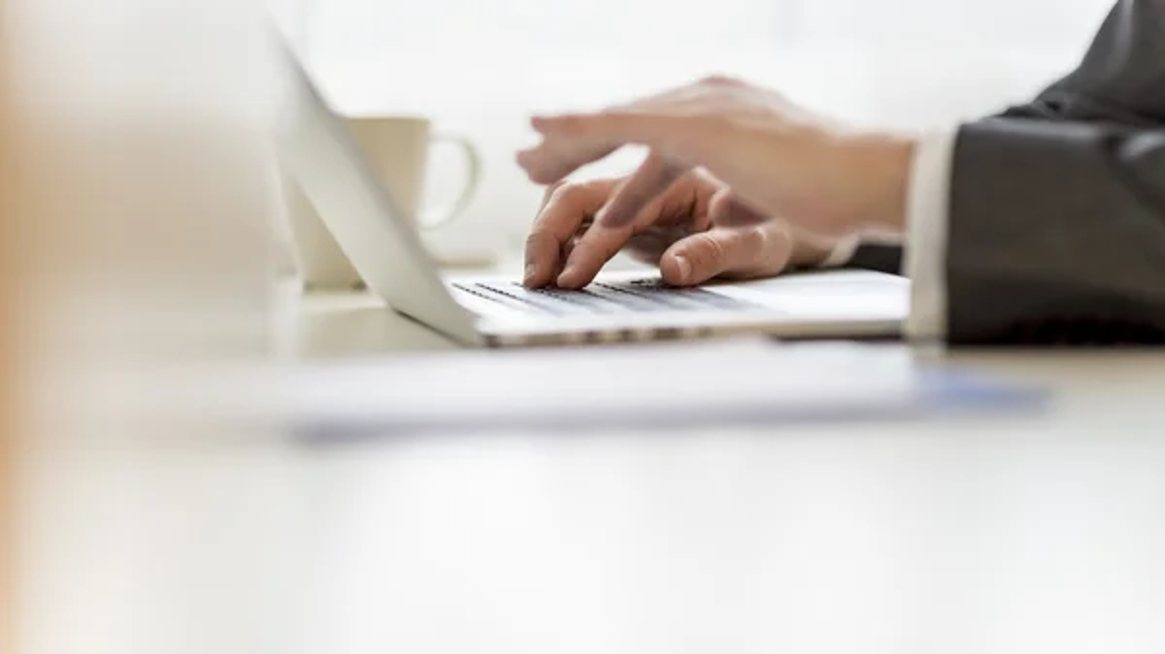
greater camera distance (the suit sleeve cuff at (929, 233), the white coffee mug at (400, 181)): The white coffee mug.
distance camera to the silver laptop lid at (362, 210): 101 cm.
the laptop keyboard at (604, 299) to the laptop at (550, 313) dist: 7 cm.
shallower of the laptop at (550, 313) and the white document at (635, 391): The white document.
